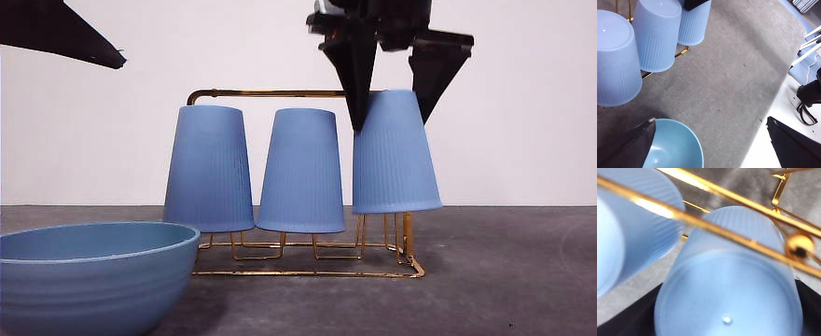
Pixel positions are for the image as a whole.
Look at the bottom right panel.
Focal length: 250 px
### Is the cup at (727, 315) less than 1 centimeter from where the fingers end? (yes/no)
No.

